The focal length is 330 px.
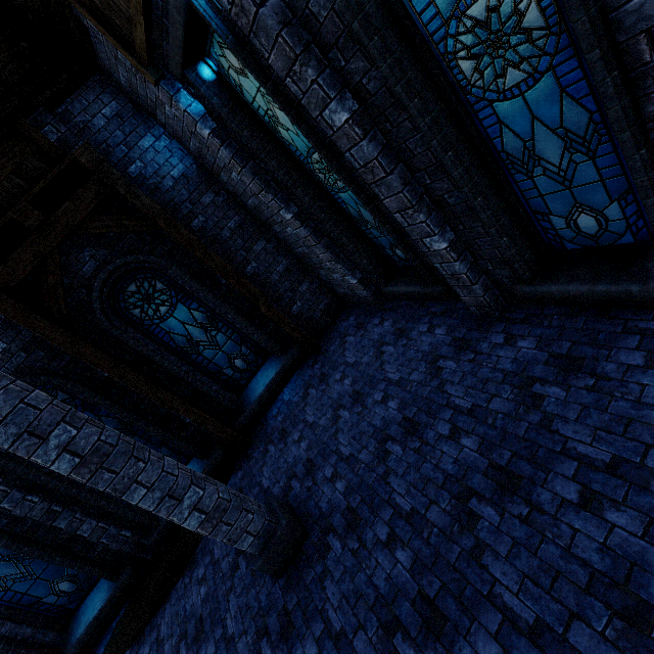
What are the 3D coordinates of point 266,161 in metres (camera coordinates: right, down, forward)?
(-1.07, -2.91, 5.77)

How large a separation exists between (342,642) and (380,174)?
5269 millimetres

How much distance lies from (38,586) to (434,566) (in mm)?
8623

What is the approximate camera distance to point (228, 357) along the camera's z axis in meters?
8.20

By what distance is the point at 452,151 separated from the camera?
3.28 m

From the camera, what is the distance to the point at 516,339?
174 inches

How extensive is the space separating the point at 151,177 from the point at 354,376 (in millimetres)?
5856

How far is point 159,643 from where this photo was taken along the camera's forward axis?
226 inches

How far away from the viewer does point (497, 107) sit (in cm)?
296

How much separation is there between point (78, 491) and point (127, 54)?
25.7 feet

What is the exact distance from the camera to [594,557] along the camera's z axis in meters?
2.62

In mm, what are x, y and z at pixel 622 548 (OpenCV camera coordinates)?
(2297, 1718, 2539)

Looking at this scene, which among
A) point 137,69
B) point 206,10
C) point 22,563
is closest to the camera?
point 206,10

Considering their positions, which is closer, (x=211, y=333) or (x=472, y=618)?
(x=472, y=618)

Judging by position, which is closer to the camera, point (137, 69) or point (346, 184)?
point (346, 184)

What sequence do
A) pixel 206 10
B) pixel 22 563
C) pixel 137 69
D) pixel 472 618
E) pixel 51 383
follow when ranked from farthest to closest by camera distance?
1. pixel 22 563
2. pixel 51 383
3. pixel 137 69
4. pixel 206 10
5. pixel 472 618

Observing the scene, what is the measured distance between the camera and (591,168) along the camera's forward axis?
2906 mm

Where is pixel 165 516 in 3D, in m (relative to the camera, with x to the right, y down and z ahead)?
(-1.99, 2.33, 4.02)

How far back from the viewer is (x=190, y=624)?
5.46 m

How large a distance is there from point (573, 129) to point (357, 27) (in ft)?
6.60

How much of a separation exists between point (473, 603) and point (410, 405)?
8.02 feet

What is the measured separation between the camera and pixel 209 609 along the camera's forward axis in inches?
211

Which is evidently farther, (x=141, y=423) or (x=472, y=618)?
(x=141, y=423)
